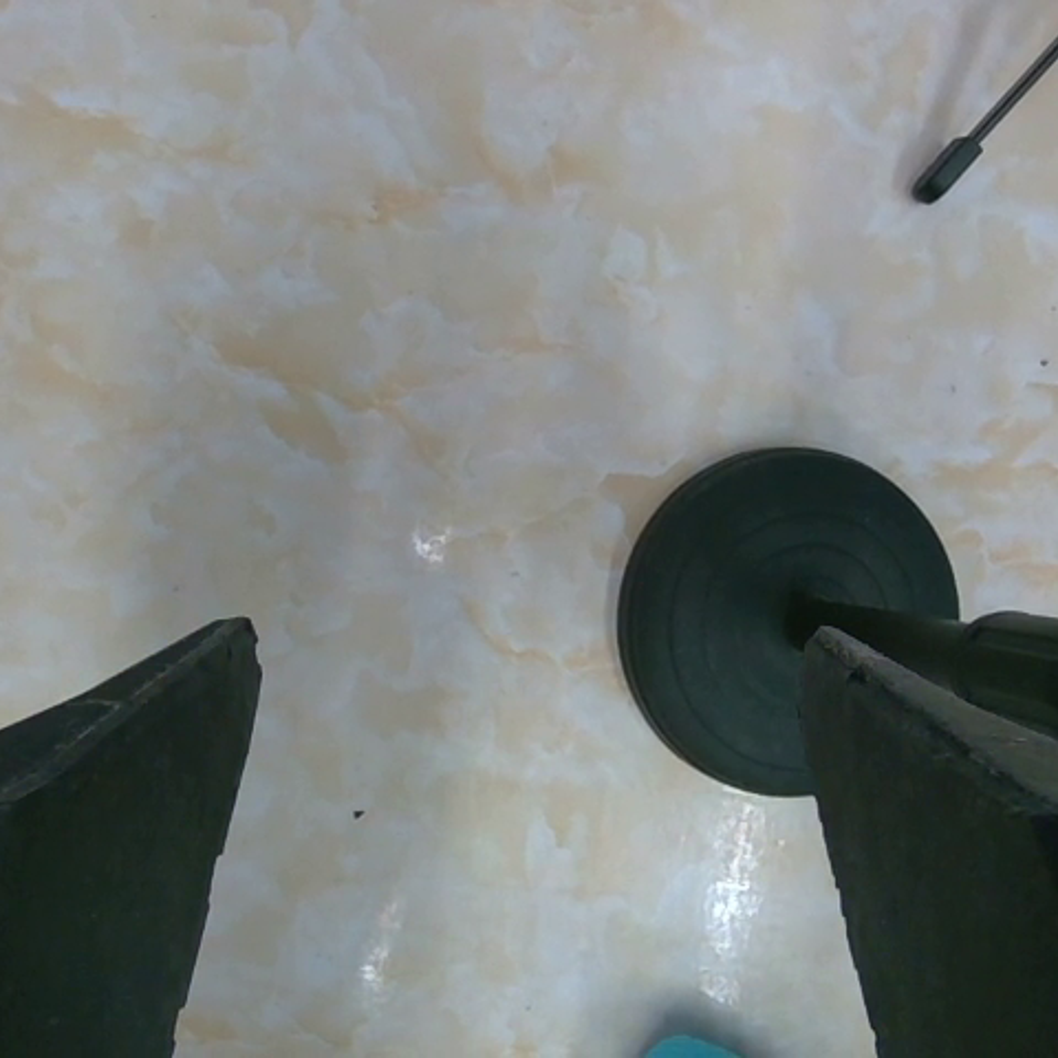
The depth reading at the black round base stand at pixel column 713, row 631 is 28.7 centimeters.
